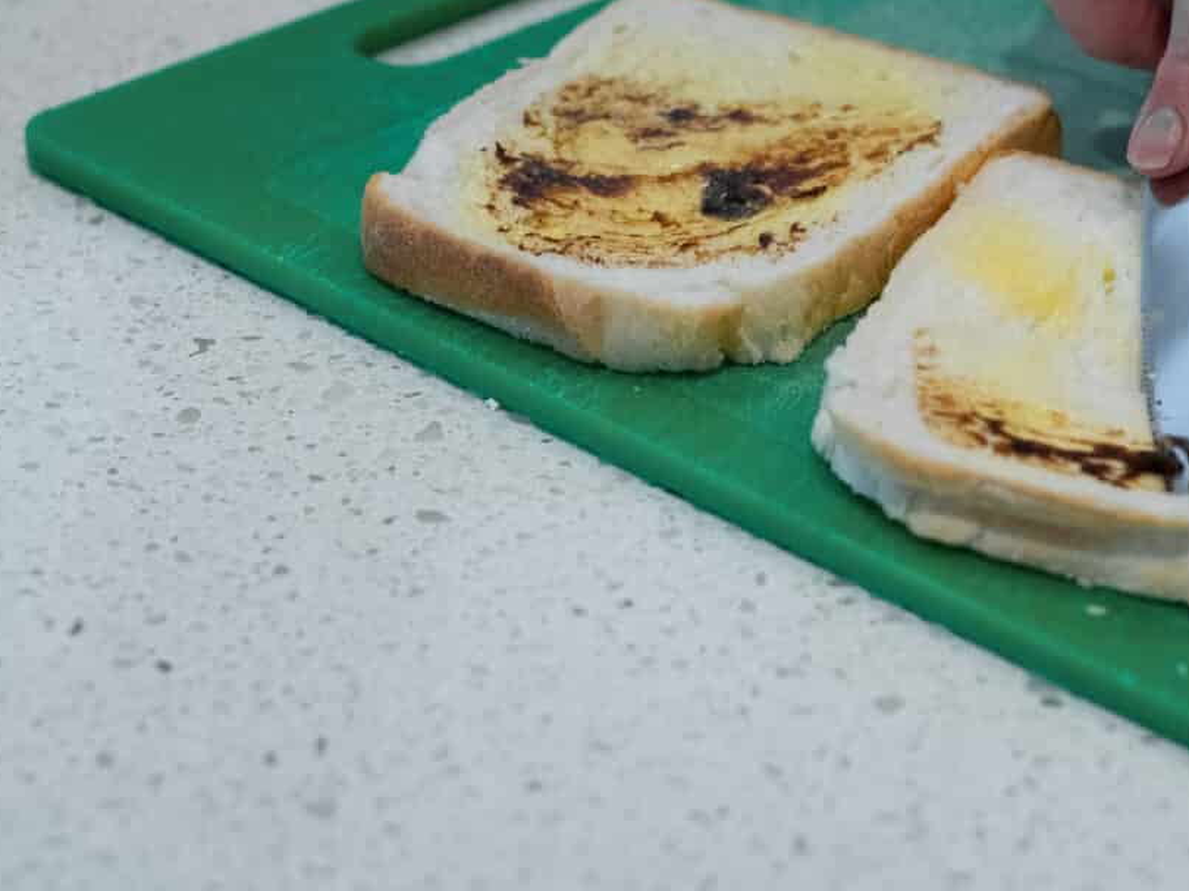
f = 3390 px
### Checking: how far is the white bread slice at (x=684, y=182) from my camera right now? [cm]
60.8 cm, roughly.

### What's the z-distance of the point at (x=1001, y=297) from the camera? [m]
Close to 0.574 m.

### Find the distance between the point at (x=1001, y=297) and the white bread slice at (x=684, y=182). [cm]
The distance is about 6.8 cm.

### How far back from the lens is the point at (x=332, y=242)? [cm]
Its depth is about 59.9 cm.

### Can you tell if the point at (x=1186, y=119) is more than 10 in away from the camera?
Yes

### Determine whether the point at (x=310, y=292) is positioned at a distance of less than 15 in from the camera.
No

